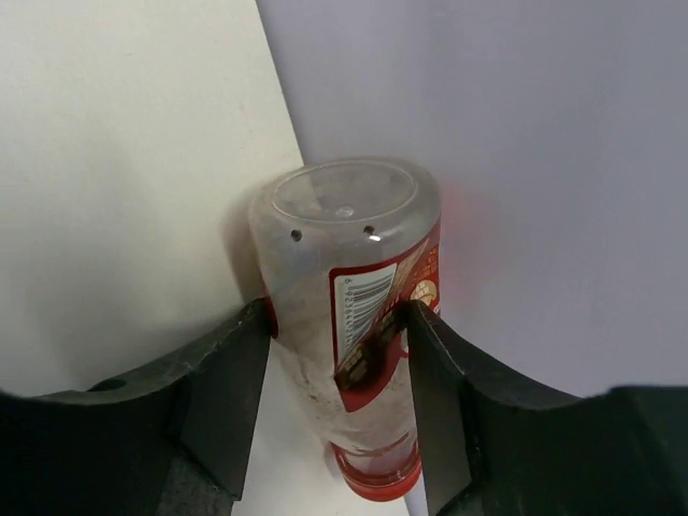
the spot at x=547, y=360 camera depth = 0.144 meters
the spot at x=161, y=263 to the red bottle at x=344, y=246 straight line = 0.048 meters
